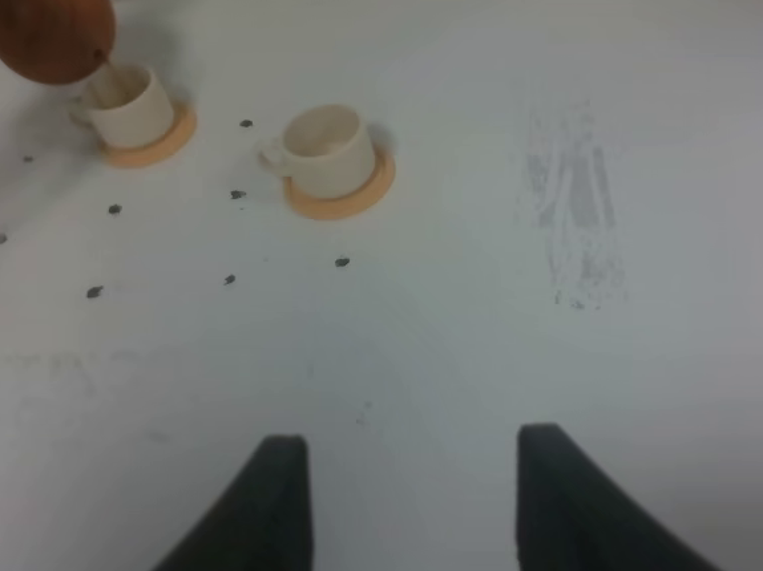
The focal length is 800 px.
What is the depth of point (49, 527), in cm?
40.4
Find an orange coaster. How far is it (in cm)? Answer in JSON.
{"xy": [343, 207], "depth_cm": 50.1}
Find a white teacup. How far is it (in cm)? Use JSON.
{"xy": [326, 152], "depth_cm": 52.0}
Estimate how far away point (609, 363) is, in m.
0.397
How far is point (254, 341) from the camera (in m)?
0.452
